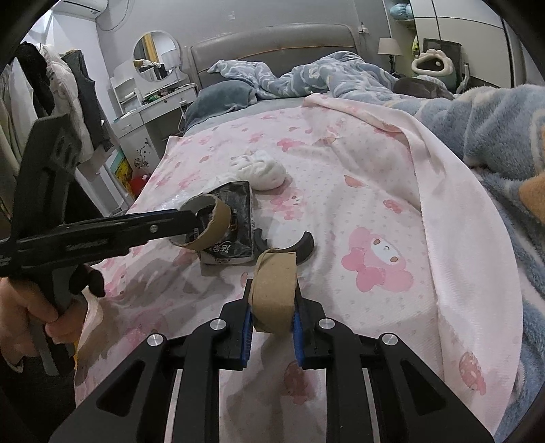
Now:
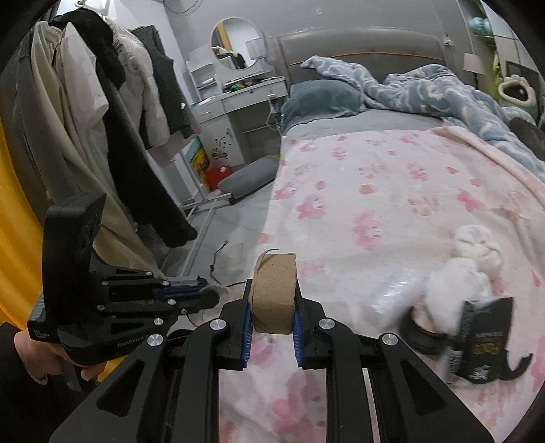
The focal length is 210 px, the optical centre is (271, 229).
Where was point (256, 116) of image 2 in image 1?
[173, 123]
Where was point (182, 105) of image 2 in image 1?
[102, 121]
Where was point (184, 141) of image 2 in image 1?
[105, 154]
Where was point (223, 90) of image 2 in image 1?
[142, 103]
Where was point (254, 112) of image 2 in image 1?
[171, 120]
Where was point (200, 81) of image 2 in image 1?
[122, 96]
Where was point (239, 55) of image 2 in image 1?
[162, 65]
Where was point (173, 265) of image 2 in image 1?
hidden
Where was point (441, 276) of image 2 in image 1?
[203, 188]
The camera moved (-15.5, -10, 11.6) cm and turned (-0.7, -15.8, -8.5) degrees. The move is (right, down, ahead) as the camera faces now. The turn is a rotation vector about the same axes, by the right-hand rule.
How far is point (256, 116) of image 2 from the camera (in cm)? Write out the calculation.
Match in image 1: (173, 123)
Lens distortion: too large to triangulate
Depth by eye: about 156.2 cm
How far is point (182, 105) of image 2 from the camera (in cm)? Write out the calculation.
Match in image 1: (102, 121)
Lens distortion: too large to triangulate
Depth by eye: about 82.2 cm
